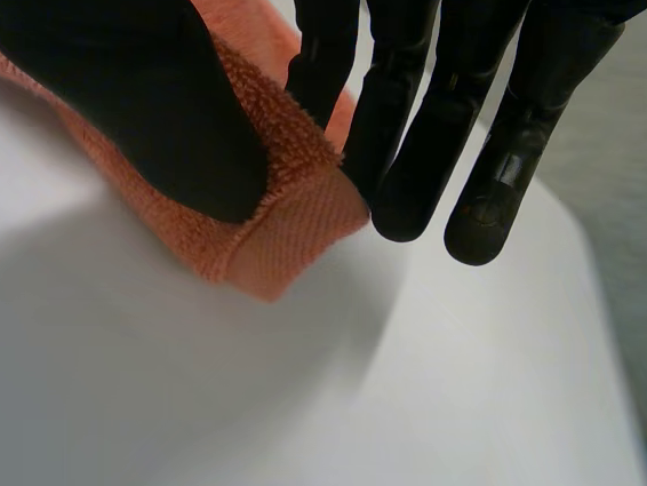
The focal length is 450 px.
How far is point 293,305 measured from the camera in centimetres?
16.3

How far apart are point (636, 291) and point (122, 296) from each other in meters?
0.682

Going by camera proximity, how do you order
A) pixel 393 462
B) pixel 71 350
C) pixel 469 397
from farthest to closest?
pixel 469 397 → pixel 393 462 → pixel 71 350

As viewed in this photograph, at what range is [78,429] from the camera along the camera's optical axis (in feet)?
0.327

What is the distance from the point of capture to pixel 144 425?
0.108 metres

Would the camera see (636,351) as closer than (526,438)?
No

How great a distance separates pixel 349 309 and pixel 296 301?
2.6 cm

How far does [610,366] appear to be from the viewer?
339 millimetres

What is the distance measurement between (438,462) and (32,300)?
0.142 m

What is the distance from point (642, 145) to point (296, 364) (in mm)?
564

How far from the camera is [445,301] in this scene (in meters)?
0.233

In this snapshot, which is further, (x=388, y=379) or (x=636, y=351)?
(x=636, y=351)

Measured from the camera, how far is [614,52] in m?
0.496

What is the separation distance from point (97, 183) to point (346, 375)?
10.4cm

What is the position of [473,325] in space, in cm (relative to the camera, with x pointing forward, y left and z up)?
(23.7, -8.0, -4.4)

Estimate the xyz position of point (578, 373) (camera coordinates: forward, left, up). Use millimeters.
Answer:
(291, -169, -87)

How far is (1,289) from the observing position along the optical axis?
0.107 metres

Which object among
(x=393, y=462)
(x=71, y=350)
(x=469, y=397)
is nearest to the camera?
(x=71, y=350)

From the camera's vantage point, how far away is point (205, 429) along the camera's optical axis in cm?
11.7

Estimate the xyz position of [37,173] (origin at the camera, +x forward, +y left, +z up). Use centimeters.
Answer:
(13.1, 8.2, 2.0)

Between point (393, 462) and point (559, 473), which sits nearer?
point (393, 462)

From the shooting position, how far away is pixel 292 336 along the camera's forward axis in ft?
0.505

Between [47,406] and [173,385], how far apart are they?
0.095ft
